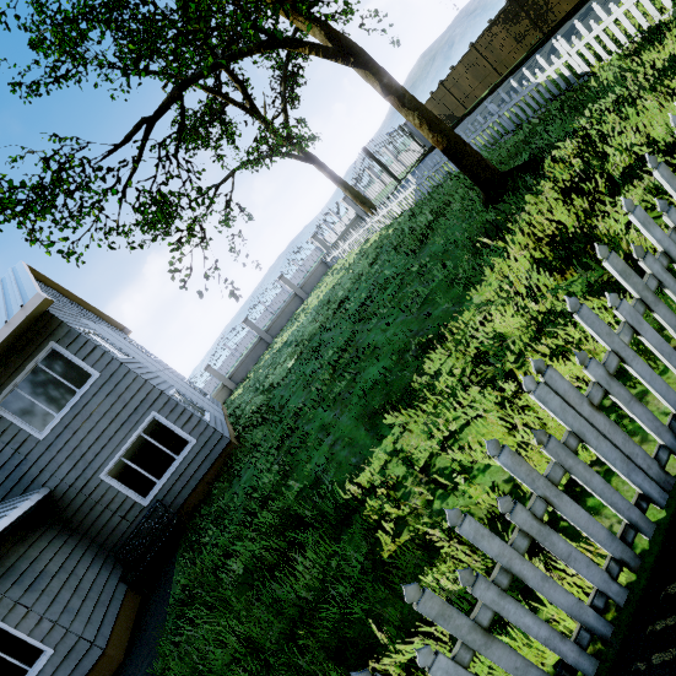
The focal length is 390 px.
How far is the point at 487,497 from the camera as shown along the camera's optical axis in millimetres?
3026

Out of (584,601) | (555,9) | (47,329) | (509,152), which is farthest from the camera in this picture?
(555,9)

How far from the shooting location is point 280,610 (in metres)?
4.01

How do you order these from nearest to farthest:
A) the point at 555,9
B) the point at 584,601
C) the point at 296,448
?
the point at 584,601
the point at 296,448
the point at 555,9

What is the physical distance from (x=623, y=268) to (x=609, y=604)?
5.86 ft

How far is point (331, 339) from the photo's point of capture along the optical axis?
10.8m

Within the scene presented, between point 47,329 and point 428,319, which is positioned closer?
point 428,319

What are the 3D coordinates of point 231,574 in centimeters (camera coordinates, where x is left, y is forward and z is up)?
(149, 550, -328)

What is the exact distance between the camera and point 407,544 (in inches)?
131

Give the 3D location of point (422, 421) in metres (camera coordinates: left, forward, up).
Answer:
(-0.95, 4.47, -0.93)

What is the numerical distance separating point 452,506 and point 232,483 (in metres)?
7.18

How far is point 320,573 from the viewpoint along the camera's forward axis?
4.10 metres

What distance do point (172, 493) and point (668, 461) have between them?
10755 mm

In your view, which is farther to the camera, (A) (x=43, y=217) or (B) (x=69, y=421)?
(B) (x=69, y=421)

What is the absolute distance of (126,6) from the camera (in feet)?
24.2

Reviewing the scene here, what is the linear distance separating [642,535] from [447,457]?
5.46 feet

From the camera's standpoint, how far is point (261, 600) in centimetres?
454

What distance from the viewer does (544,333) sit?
385 cm

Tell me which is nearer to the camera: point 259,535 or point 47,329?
point 259,535

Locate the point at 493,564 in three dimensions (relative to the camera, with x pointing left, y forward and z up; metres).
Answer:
(-1.01, 2.62, -1.47)

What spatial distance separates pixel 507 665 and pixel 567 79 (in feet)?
36.9

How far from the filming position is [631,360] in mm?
2193

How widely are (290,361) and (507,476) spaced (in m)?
10.7
